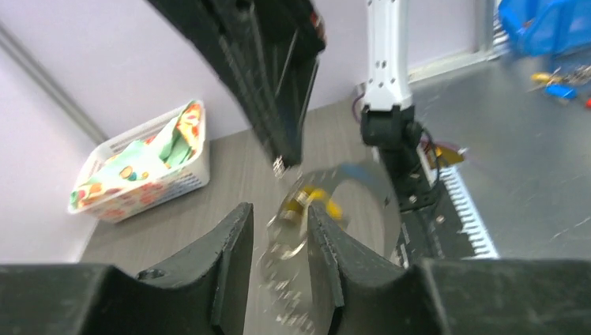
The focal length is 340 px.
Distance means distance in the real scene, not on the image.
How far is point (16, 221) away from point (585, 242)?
3.264 ft

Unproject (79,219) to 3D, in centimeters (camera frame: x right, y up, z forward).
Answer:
(-54.9, -13.1, 84.2)

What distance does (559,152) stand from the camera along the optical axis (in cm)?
54.3

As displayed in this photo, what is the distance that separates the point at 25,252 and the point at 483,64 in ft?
3.504

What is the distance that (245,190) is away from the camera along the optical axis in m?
0.748

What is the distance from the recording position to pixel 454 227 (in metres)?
0.518

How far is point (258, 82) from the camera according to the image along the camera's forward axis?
170mm

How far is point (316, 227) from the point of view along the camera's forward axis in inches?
4.57

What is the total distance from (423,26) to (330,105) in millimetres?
269

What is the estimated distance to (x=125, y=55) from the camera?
805mm

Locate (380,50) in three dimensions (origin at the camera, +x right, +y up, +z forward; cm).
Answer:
(12.1, 16.8, 49.3)

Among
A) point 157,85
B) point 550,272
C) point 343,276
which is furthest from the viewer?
point 157,85

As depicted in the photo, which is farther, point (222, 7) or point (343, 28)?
point (343, 28)

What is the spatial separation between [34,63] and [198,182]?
505 mm

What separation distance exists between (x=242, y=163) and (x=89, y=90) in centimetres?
45.7

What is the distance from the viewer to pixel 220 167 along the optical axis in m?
0.838

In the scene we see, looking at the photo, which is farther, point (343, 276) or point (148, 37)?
point (148, 37)

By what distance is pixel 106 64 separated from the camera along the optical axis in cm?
82.1

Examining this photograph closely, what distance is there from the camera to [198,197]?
0.782 metres

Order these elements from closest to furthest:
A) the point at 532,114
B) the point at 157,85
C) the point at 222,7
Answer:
the point at 222,7
the point at 532,114
the point at 157,85

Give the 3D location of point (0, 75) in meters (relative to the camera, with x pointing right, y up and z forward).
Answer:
(-0.667, 0.208, 0.743)

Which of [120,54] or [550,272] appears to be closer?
[550,272]

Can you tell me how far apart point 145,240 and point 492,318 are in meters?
0.808
